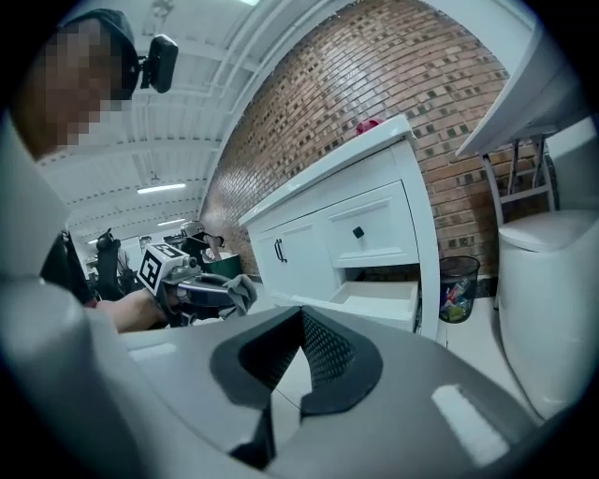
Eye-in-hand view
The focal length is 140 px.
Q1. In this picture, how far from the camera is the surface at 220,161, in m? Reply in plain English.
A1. From the lens, the surface at 220,161 is about 2.38 meters away.

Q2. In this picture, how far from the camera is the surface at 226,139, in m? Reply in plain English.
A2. From the lens, the surface at 226,139 is about 2.03 meters away.

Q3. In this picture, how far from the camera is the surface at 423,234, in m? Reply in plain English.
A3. From the lens, the surface at 423,234 is about 0.29 meters away.

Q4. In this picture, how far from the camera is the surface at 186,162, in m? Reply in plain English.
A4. From the lens, the surface at 186,162 is about 2.47 meters away.

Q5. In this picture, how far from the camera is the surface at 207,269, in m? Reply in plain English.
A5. From the lens, the surface at 207,269 is about 2.29 meters away.

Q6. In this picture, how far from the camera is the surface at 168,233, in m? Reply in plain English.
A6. From the lens, the surface at 168,233 is about 4.12 meters away.

